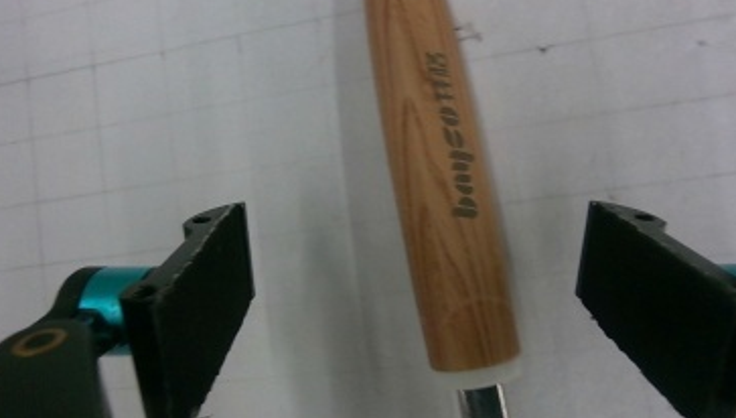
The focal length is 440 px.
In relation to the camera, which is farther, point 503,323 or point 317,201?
point 317,201

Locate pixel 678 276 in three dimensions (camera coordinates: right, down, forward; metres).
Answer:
(0.046, 0.010, 0.065)

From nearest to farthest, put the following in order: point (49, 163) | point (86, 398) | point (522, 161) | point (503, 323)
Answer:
point (86, 398) → point (503, 323) → point (522, 161) → point (49, 163)

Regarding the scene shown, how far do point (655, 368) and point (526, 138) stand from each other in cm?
6.2

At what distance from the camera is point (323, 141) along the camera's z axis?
0.122 meters

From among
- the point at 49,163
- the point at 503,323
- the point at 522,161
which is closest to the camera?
the point at 503,323

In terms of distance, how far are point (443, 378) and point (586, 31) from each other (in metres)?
0.093

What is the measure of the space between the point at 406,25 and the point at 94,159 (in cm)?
10.1

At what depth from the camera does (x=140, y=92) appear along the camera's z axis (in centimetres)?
13.1

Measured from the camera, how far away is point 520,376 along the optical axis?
0.368 feet

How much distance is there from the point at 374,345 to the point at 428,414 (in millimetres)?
23

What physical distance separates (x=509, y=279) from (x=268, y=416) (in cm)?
7.6

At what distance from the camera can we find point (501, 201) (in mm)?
114

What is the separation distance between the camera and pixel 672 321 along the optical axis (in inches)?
2.64

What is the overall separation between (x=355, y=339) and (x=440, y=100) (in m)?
0.066

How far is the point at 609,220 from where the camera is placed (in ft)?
0.263

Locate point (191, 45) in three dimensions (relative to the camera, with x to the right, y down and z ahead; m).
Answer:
(-0.052, -0.048, 0.129)

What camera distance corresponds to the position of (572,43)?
11.3 cm

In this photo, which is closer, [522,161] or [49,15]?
[522,161]

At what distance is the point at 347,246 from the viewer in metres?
0.120

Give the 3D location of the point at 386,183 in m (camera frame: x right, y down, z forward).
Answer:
(0.005, -0.007, 0.119)

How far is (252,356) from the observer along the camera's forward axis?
123 millimetres
